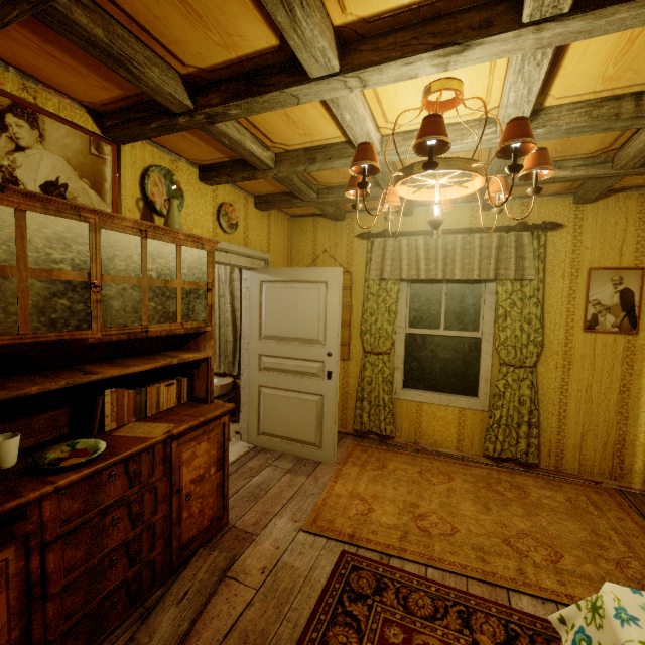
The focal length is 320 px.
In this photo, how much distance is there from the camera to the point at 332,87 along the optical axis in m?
1.55

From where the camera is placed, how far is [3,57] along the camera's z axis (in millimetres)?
1596

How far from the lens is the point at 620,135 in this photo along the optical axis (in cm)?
213

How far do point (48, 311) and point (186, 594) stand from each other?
1746mm

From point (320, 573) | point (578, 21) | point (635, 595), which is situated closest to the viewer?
point (635, 595)

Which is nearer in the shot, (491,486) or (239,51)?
(239,51)

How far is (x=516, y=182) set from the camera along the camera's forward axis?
269 centimetres

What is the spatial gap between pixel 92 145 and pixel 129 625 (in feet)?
9.14

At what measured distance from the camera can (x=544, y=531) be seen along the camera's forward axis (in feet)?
8.33

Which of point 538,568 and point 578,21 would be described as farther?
point 538,568

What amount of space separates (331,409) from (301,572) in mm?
1516

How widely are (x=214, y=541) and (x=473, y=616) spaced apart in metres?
1.73

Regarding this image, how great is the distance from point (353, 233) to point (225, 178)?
1.81 meters

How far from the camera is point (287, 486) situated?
3076mm

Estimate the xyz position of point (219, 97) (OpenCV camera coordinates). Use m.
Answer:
(-0.55, -1.20, 1.72)

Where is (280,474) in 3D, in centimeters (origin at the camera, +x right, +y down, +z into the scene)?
(-43, 154, 328)

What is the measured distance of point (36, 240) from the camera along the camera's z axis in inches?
54.3

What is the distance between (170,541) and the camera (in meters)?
2.02

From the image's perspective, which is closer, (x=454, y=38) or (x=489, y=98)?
(x=454, y=38)

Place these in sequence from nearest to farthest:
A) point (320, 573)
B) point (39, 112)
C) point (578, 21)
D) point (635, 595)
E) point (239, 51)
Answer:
point (635, 595)
point (578, 21)
point (239, 51)
point (39, 112)
point (320, 573)

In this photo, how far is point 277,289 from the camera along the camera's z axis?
3.60 m

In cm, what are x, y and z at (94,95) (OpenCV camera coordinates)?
(-133, -132, 187)

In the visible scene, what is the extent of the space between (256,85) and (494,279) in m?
2.99
